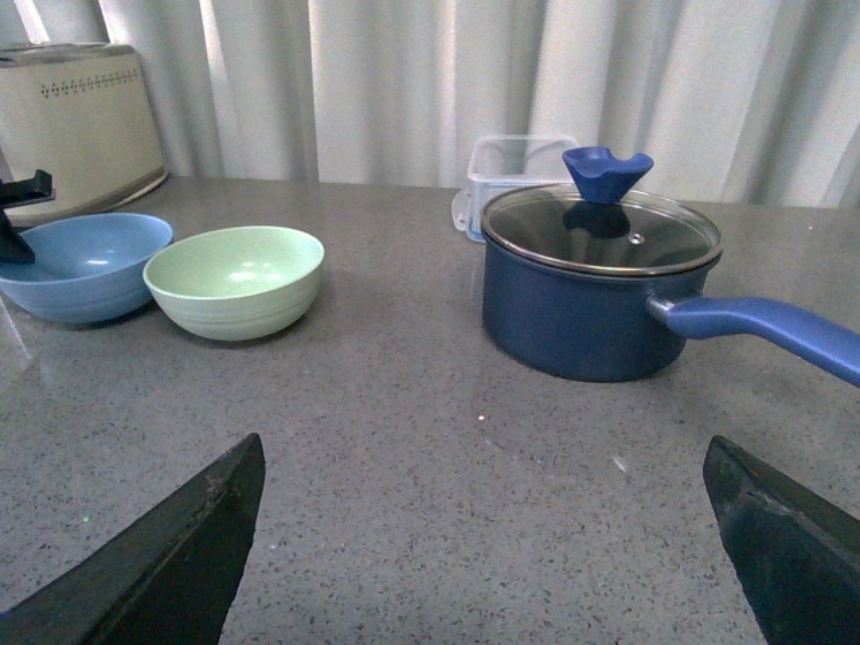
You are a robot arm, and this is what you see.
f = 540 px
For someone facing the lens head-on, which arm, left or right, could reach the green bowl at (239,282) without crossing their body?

Right

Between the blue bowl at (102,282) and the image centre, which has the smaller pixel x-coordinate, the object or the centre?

The object

